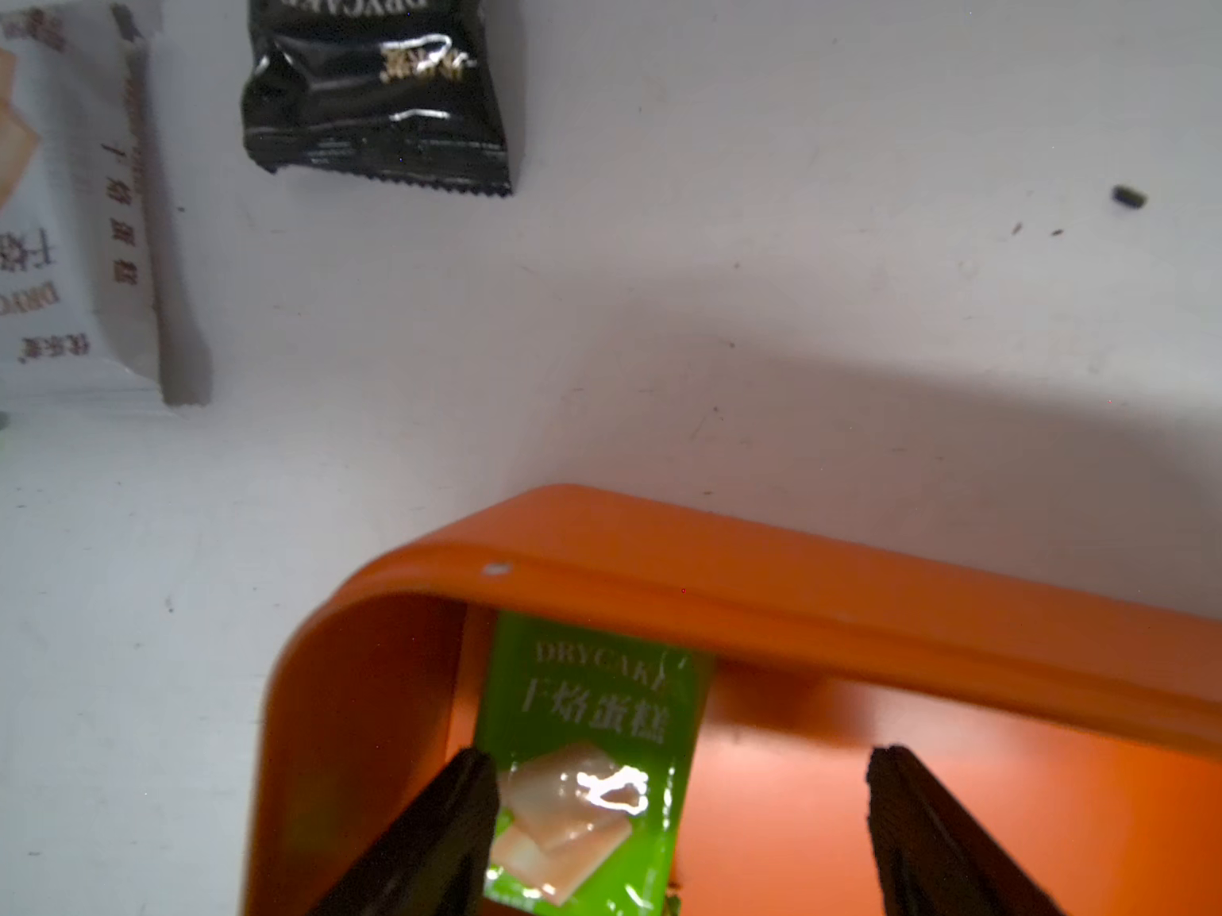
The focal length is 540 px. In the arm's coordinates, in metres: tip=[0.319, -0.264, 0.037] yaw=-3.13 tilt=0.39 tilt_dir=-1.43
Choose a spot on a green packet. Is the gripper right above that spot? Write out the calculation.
Green packet: at (589, 719)
Spot straight below the gripper: (686, 749)
Error right in the picture ≈ -0.019 m
Error up in the picture ≈ 0.005 m
Picture right, in the arm's axes = (cos(yaw), sin(yaw)) = (cos(-3.13), sin(-3.13)) = (-1.000, -0.012)
Picture up, in the arm's axes = (-sin(yaw), cos(yaw)) = (0.012, -1.000)
Move = error right × picture right + error up × picture up = -0.019 × (-1.000, -0.012) + 0.005 × (0.012, -1.000) = (0.019, -0.005) m
Target = tip + move = (0.319, -0.264) + (0.019, -0.005) = (0.338, -0.269) m
Length of the move = √(0.019² + (-0.005)²) = 0.01965 m
Lined up (within 0.02 m)? 0.01965 < 0.02, so yes
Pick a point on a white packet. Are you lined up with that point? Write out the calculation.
White packet: at (81, 305)
Spot straight below the gripper: (686, 749)
Error right in the picture ≈ -0.126 m
Error up in the picture ≈ 0.080 m
Picture right, in the arm's axes = (cos(yaw), sin(yaw)) = (cos(-3.13), sin(-3.13)) = (-1.000, -0.012)
Picture up, in the arm's axes = (-sin(yaw), cos(yaw)) = (0.012, -1.000)
Move = error right × picture right + error up × picture up = -0.126 × (-1.000, -0.012) + 0.080 × (0.012, -1.000) = (0.127, -0.078) m
Target = tip + move = (0.319, -0.264) + (0.127, -0.078) = (0.446, -0.342) m
Length of the move = √(0.127² + (-0.078)²) = 0.149 m
Lined up (within 0.02 m)? 0.149 ≥ 0.02, so no
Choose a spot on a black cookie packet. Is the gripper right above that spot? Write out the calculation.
Black cookie packet: at (367, 94)
Spot straight below the gripper: (686, 749)
Error right in the picture ≈ -0.064 m
Error up in the picture ≈ 0.119 m
Picture right, in the arm's axes = (cos(yaw), sin(yaw)) = (cos(-3.13), sin(-3.13)) = (-1.000, -0.012)
Picture up, in the arm's axes = (-sin(yaw), cos(yaw)) = (0.012, -1.000)
Move = error right × picture right + error up × picture up = -0.064 × (-1.000, -0.012) + 0.119 × (0.012, -1.000) = (0.065, -0.118) m
Target = tip + move = (0.319, -0.264) + (0.065, -0.118) = (0.384, -0.382) m
Length of the move = √(0.065² + (-0.118)²) = 0.135 m
Lined up (within 0.02 m)? 0.135 ≥ 0.02, so no
